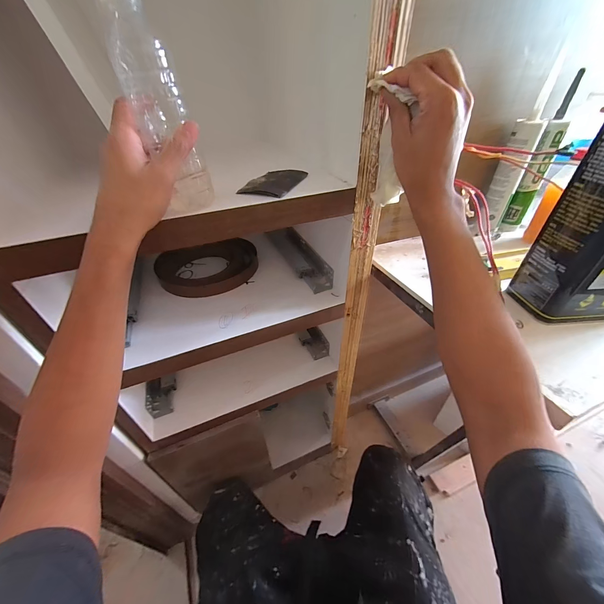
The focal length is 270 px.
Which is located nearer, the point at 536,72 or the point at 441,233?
the point at 441,233

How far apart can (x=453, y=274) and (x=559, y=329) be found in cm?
22.2

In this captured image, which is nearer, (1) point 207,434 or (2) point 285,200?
(2) point 285,200

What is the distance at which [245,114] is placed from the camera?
1.745 feet

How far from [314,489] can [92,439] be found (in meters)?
0.828

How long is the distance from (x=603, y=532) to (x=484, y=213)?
13.92 inches

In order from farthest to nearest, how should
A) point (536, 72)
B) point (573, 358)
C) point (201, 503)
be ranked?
point (201, 503), point (536, 72), point (573, 358)

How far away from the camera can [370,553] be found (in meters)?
0.511

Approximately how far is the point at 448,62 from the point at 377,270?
1.022 ft

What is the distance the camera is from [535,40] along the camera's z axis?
441 millimetres

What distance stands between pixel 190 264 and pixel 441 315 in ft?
1.805

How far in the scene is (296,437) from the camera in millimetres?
1097

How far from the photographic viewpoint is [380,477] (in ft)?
2.053

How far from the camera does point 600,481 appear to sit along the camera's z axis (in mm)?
884

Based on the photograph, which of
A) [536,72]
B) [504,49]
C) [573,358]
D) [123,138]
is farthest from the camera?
[536,72]

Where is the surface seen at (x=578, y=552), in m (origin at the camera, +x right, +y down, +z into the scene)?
(0.186, 0.169, 0.179)

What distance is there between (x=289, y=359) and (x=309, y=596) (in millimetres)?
448

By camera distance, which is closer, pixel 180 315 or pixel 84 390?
pixel 84 390

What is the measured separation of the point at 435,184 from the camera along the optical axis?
0.283 meters

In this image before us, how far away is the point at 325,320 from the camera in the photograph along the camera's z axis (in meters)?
0.533

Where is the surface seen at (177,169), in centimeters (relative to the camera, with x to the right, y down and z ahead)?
(-13.0, -13.8, 27.7)

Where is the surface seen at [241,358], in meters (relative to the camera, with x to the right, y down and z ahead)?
(-0.156, 0.146, 0.690)

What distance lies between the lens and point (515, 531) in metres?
0.210
